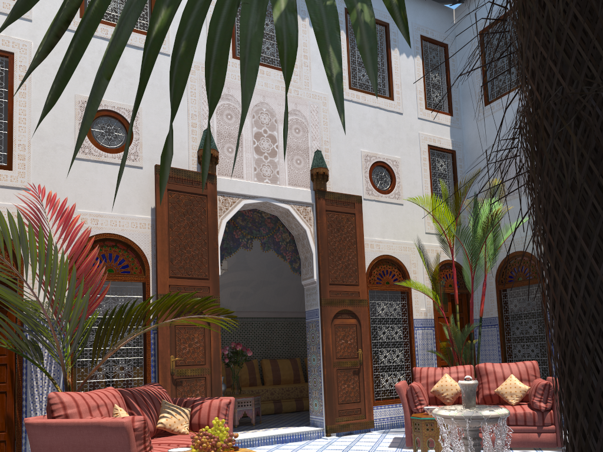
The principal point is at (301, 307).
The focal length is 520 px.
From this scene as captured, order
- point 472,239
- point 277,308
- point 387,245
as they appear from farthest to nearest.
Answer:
point 277,308
point 387,245
point 472,239

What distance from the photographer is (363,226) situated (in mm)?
5564

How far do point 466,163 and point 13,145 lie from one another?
5057 mm

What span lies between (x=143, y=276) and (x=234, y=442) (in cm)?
217

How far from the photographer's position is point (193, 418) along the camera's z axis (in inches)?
140

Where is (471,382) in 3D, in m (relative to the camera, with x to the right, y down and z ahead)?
(0.92, 0.41, 2.79)

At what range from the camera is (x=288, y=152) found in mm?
5272

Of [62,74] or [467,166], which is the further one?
[467,166]

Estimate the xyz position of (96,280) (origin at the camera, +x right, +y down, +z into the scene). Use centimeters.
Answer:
(-135, -18, 340)

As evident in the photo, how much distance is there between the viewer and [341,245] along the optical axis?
17.7ft

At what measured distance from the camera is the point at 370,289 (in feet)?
18.4

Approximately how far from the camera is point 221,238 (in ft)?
15.8

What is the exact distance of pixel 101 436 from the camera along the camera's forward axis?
2.53 metres

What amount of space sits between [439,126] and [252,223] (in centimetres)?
284

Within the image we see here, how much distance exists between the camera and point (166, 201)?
14.7 feet

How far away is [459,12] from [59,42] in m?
4.99

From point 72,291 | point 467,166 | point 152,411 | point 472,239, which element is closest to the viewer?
point 72,291

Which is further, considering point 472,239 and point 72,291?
point 472,239

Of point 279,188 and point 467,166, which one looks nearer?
point 279,188

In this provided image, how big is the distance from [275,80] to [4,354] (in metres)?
3.61

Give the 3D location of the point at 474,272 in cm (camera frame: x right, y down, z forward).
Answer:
(170, -35, 506)

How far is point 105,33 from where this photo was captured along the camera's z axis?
14.7 feet

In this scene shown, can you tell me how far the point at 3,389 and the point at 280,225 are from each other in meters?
2.95
